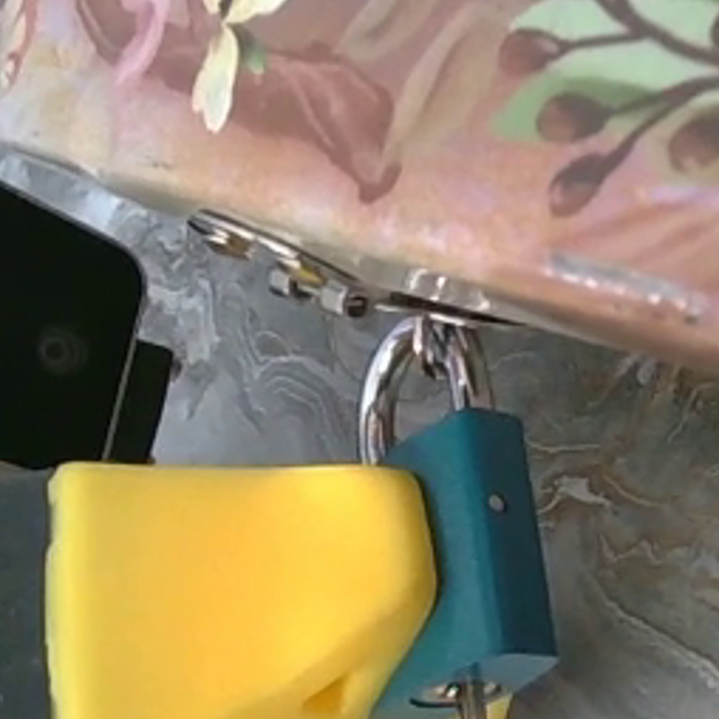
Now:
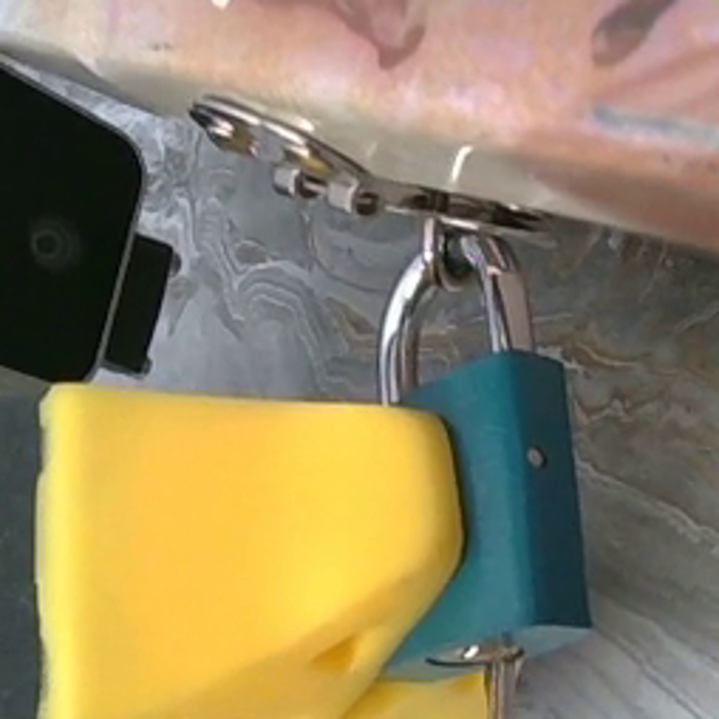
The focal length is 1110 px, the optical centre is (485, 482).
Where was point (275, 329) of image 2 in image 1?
[296, 425]
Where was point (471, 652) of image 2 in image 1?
moved
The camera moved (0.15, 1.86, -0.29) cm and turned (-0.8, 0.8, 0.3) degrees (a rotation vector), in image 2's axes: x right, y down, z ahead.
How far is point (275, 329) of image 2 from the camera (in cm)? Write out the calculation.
Same point in image 1: (296, 425)
Lens distortion: small
With the camera's turn undone = (296, 425) rotated by (0.8, -0.8, -0.3) degrees = (280, 410)
Parallax in y = 410 - 329 = 81 px
Pixels from centre = 410 - 482 = -72 px
Depth = (focal length * move down - pixels from centre * move ahead) / parallax = (1110 * 1.86 - (-72) * (-0.29)) / 81 = (2064.6 - 20.88) / 81 = 2043.72 / 81 = 25.2 cm
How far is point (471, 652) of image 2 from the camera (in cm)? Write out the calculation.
Same point in image 1: it moved, so can't triangulate
Depth by eye ≈ 9.8 cm
